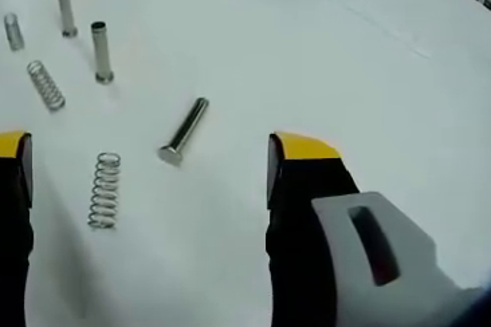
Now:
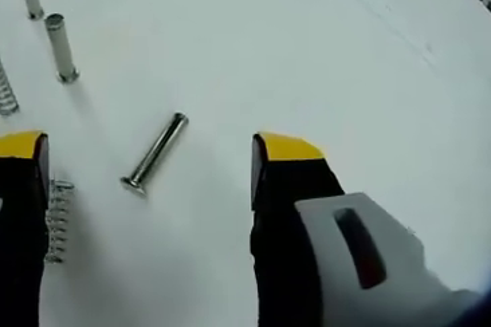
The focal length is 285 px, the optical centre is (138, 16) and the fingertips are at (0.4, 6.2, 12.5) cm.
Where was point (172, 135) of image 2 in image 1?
[198, 114]
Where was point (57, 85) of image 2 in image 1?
[96, 84]
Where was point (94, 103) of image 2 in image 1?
[129, 96]
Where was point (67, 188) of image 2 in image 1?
[114, 161]
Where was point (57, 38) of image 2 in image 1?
[99, 41]
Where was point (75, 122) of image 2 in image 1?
[114, 112]
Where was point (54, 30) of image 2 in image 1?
[97, 33]
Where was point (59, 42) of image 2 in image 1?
[101, 46]
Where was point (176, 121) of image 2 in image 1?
[200, 104]
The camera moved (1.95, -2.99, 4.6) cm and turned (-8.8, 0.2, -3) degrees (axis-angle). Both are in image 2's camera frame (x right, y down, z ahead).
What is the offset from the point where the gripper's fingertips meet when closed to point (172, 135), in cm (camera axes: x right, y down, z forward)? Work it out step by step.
Same point in image 1: (198, 114)
Lens distortion: small
With the camera's turn undone = (198, 114) rotated by (8.8, -0.2, 3) degrees = (191, 70)
Parallax in y = 70 - 135 = -65 px
Pixels from centre = 70 - 16 = 54 px
Depth = (focal length × move down - pixels from centre × move ahead) / parallax = (285 × (-2.99) - 54 × 4.6) / (-65) = (-852.15 - 248.4) / (-65) = -1100.55 / (-65) = 16.9 cm
Right of the camera ≈ 2.2 cm
Down from the camera ≈ 7.6 cm
Offset = (right, down, depth) - fingertips = (2.2, 7.6, 16.9) - (0.4, 6.2, 12.5) = (1.8, 1.4, 4.4) cm
Is that point where the fingertips would close? no
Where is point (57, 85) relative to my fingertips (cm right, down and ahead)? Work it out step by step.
Same point in image 1: (96, 84)
Lens distortion: small
With the camera's turn undone = (96, 84) rotated by (8.8, -0.2, 3) degrees = (94, 37)
Parallax in y = 37 - 85 = -48 px
Pixels from centre = 37 - 16 = 21 px
Depth = (focal length × move down - pixels from centre × move ahead) / parallax = (285 × (-2.99) - 21 × 4.6) / (-48) = (-852.15 - 96.6) / (-48) = -948.75 / (-48) = 19.8 cm
Right of the camera ≈ -6.0 cm
Down from the camera ≈ 5.0 cm
Offset = (right, down, depth) - fingertips = (-6.0, 5.0, 19.8) - (0.4, 6.2, 12.5) = (-6.4, -1.2, 7.3) cm
Is that point where the fingertips would close? no
